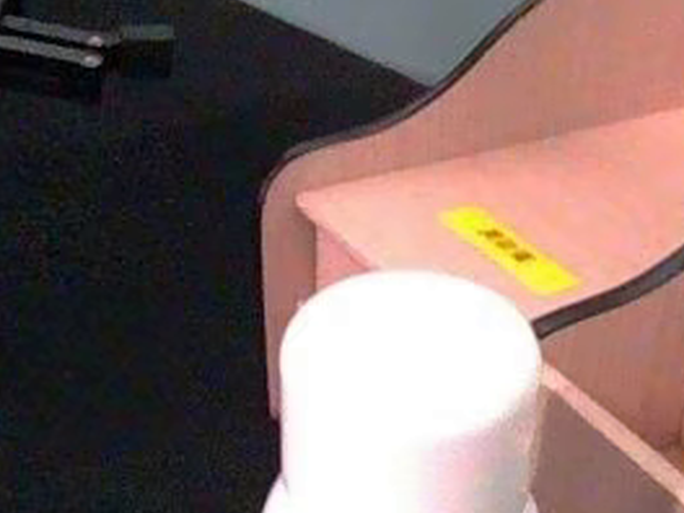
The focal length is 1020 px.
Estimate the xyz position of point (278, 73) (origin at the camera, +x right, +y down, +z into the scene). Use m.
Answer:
(-0.040, -0.114, 0.639)

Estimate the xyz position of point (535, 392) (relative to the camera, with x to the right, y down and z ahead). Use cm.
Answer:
(2.5, 1.7, 13.1)

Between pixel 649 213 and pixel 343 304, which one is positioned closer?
pixel 343 304

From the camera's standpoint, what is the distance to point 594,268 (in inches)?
10.78

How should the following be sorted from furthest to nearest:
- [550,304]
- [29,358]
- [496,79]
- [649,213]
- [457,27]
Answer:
1. [457,27]
2. [29,358]
3. [496,79]
4. [649,213]
5. [550,304]

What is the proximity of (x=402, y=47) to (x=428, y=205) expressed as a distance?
1.171 ft

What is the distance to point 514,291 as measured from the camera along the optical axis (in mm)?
264

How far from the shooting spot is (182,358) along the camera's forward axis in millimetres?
376

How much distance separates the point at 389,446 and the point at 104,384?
10.06 inches

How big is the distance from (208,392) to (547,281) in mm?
142

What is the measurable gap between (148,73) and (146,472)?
13.5cm

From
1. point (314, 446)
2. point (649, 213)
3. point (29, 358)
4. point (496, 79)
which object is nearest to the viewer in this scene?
point (314, 446)

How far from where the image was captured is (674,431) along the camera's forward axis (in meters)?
0.267

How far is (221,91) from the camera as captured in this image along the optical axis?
611 millimetres

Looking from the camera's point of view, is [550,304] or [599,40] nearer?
[550,304]

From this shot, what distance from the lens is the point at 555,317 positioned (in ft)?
0.751

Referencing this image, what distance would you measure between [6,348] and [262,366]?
0.097 meters

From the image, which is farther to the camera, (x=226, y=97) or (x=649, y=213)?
(x=226, y=97)

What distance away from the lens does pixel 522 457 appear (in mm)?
134

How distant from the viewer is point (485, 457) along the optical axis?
0.418 ft

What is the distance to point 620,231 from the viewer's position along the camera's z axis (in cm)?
29.3

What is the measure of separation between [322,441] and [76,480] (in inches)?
8.34

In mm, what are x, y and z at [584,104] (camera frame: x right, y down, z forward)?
(83, -52, 351)
